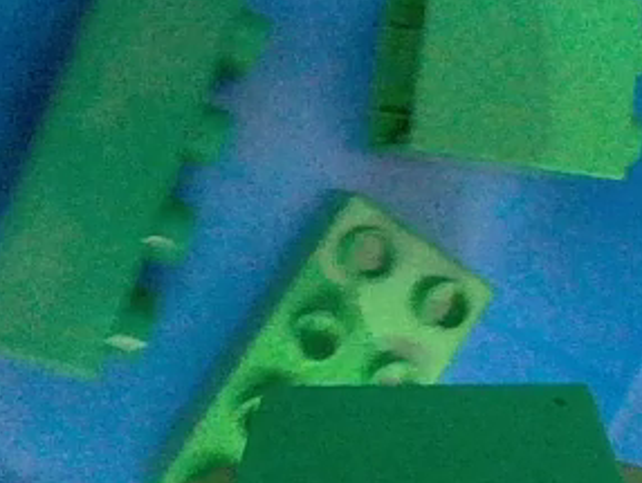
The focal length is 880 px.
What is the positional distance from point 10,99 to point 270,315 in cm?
5.5

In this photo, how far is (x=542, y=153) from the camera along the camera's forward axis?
0.463ft

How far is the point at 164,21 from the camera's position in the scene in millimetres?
130

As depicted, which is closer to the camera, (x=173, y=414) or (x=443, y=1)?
(x=443, y=1)

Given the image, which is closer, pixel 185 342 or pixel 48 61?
pixel 48 61

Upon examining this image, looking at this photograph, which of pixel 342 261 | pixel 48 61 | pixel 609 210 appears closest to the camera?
pixel 48 61

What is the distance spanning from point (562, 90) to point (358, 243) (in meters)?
0.042

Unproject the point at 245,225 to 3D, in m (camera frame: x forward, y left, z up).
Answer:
(0.165, 0.013, 0.003)

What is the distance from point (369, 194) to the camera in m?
0.168

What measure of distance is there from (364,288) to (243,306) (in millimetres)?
27

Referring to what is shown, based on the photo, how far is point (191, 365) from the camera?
0.542 ft

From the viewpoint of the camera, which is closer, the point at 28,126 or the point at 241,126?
the point at 28,126

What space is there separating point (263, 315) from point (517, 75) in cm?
5.9

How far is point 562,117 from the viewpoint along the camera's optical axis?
0.141m

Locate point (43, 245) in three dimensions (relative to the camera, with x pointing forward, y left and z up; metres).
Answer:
(0.130, 0.039, 0.000)

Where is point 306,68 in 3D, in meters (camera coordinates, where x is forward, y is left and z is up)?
(0.164, 0.002, 0.032)

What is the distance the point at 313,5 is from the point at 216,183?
0.037 m

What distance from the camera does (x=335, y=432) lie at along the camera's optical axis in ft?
0.244

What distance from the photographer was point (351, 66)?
16.5 centimetres

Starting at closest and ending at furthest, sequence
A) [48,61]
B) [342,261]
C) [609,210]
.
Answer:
1. [48,61]
2. [342,261]
3. [609,210]

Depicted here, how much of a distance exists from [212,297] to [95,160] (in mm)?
43

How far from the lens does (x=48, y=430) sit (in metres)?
0.162

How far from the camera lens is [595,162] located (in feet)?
0.469
